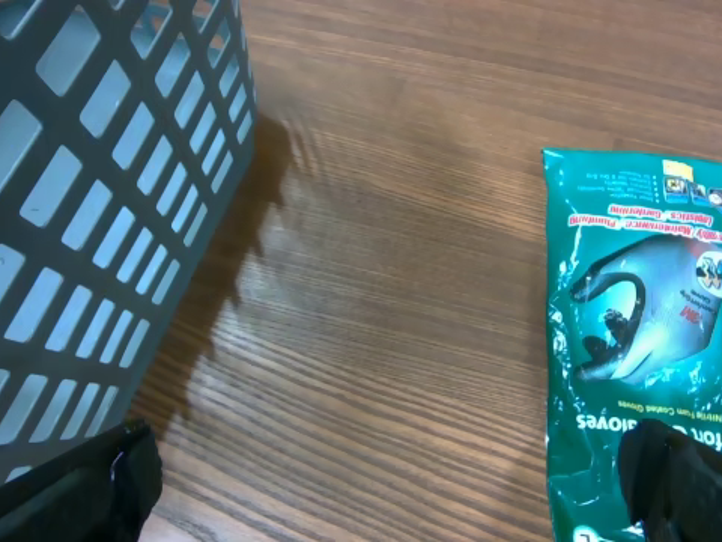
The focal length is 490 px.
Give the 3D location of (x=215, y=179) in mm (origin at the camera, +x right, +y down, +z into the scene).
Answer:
(-85, -54, 297)

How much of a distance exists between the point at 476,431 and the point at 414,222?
0.471 feet

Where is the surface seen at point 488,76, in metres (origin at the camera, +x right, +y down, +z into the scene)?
(0.101, -0.153, 0.378)

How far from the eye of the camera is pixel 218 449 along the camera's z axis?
0.30 metres

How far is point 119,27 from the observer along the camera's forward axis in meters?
0.18

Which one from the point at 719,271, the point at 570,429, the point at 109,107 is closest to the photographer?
the point at 109,107

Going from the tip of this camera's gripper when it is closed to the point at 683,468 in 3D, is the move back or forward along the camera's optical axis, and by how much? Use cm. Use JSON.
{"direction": "back", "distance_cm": 2.0}

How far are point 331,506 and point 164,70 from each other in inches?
9.49

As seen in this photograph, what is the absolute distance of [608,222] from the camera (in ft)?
1.00

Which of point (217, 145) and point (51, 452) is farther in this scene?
point (217, 145)

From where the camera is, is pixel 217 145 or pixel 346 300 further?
pixel 346 300

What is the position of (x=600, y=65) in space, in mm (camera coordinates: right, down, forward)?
(192, -164, 375)

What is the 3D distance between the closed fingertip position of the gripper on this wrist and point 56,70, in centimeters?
15.3

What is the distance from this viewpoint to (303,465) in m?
0.29

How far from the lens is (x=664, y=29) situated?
0.39 meters

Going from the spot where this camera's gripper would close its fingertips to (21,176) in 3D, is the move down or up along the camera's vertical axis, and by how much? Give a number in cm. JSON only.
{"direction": "up", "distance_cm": 6.4}

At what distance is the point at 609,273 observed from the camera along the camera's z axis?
297 millimetres

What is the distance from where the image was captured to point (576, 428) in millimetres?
272

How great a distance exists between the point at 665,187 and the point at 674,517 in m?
0.29

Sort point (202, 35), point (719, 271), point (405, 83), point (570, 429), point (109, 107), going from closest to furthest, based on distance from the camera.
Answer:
point (109, 107), point (202, 35), point (570, 429), point (719, 271), point (405, 83)

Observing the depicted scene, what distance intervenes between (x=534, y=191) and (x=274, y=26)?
0.25 meters

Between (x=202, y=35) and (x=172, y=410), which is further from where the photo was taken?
(x=172, y=410)

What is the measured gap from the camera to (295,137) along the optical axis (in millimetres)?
368

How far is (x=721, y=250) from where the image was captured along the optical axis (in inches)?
11.71

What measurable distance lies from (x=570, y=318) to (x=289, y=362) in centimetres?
17.8

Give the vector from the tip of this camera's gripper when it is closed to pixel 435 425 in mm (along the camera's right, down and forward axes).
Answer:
(39, 60, 198)

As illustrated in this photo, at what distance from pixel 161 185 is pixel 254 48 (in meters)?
0.21
